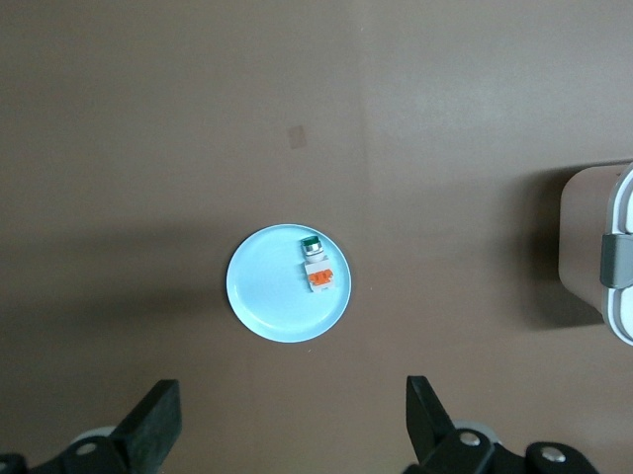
### Set the gripper width for the blue plate: how wide is it?
A. 18.4 centimetres
B. 9.8 centimetres
A. 18.4 centimetres

